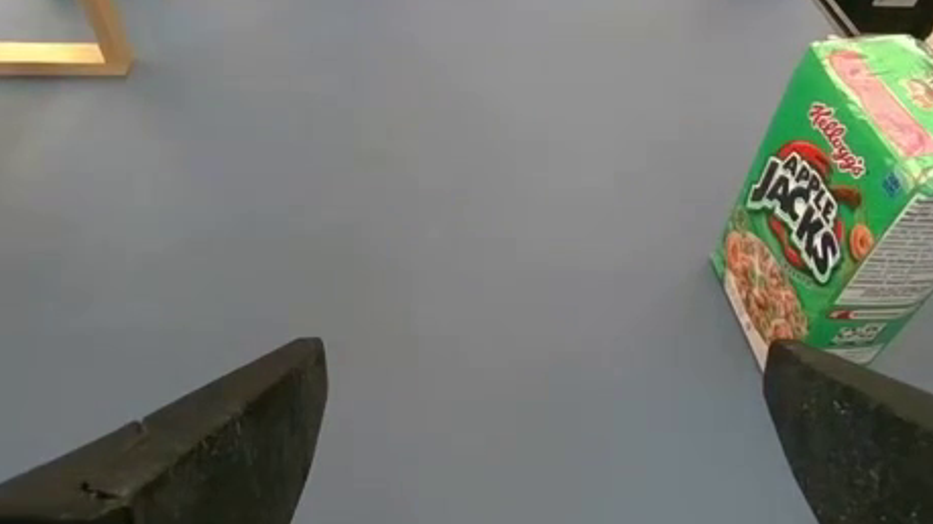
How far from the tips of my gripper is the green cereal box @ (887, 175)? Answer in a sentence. The distance separating the green cereal box @ (887, 175) from the fingertips is 14.7 centimetres.
